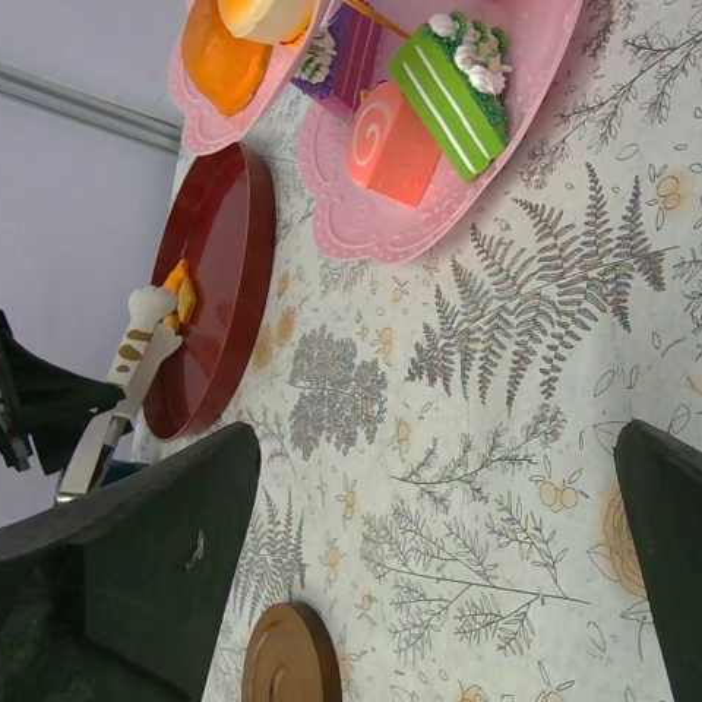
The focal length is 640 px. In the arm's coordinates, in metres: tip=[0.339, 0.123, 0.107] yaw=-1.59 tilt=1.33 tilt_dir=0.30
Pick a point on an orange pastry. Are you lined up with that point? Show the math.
Orange pastry: at (225, 59)
Spot straight below the gripper: (680, 469)
Gap right in the picture ~ -0.132 m
Gap up in the picture ~ 0.194 m
Picture right, in the arm's axes = (cos(yaw), sin(yaw)) = (cos(-1.59), sin(-1.59)) = (-0.019, -1.000)
Picture up, in the arm's axes = (-sin(yaw), cos(yaw)) = (1.000, -0.019)
Move = gap right * picture right + gap up * picture up = -0.132 * (-0.019, -1.000) + 0.194 * (1.000, -0.019) = (0.197, 0.128) m
Target = tip + move = (0.339, 0.123) + (0.197, 0.128) = (0.536, 0.251) m
Distance to move = sqrt(0.197**2 + 0.128**2) = 0.235 m
Lined up (within 0.02 m)? 0.235 >= 0.02, so no
